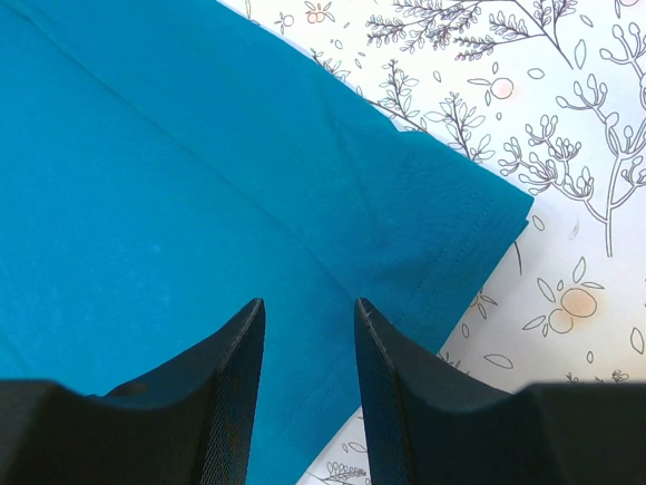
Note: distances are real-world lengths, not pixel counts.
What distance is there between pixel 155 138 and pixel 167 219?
45 millimetres

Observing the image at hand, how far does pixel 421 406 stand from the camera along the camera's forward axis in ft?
0.207

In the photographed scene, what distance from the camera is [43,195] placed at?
26.5 cm

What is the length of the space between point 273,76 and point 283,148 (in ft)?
0.115

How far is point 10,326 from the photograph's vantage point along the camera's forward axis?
27.1cm

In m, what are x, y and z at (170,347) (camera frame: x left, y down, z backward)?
(0.082, 0.057, -0.233)

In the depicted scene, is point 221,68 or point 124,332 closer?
point 221,68

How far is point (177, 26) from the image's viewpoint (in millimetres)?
229

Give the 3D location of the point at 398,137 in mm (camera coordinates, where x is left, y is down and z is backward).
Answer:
(-33, -45, -192)

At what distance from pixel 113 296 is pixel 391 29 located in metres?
0.203

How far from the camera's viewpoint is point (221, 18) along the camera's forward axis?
0.729 ft

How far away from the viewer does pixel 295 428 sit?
0.686 feet

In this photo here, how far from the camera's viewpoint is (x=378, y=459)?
0.095 meters

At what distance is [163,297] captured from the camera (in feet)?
0.771

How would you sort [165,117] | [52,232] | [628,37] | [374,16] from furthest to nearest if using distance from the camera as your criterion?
[52,232]
[165,117]
[374,16]
[628,37]

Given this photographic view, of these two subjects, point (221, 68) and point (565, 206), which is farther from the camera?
point (221, 68)

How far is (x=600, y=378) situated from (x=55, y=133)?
1.025 feet

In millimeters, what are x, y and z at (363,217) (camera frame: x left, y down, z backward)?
(-18, -11, -194)

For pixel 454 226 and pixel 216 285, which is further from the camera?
pixel 216 285

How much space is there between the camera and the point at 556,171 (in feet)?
0.590

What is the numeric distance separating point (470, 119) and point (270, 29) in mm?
110

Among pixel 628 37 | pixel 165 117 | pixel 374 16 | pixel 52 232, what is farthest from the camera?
pixel 52 232

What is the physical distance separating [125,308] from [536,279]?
0.689 ft
